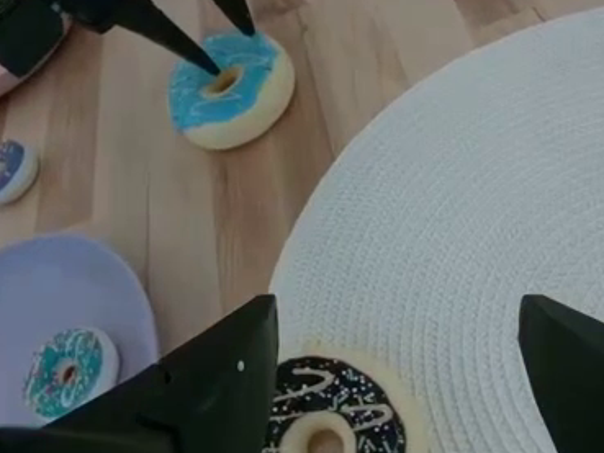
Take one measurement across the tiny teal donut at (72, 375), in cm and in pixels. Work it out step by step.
True size ~ 5.1 cm
Edges: (23, 395), (112, 345)
Size in the image = sqrt((112 - 23)**2 + (395 - 345)**2) = 102 px
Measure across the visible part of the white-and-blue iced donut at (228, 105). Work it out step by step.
True size ~ 7.6 cm
Edges: (184, 133), (278, 45)
Size in the image = sqrt((278 - 184)**2 + (133 - 45)**2) = 129 px
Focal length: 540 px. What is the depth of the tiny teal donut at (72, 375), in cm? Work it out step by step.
Distance = focal length * true size / size in the image = 540 * 5.1 / 102 = 27.0 cm
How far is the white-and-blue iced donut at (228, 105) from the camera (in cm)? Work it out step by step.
Distance = focal length * true size / size in the image = 540 * 7.6 / 129 = 31.8 cm
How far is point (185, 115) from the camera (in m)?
0.317
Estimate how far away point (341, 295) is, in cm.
26.0
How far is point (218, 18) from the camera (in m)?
0.397
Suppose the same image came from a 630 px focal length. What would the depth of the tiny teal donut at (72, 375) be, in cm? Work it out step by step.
Distance = focal length * true size / size in the image = 630 * 5.1 / 102 = 31.5 cm
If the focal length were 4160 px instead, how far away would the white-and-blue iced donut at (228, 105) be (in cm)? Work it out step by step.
Distance = focal length * true size / size in the image = 4160 * 7.6 / 129 = 245.1 cm
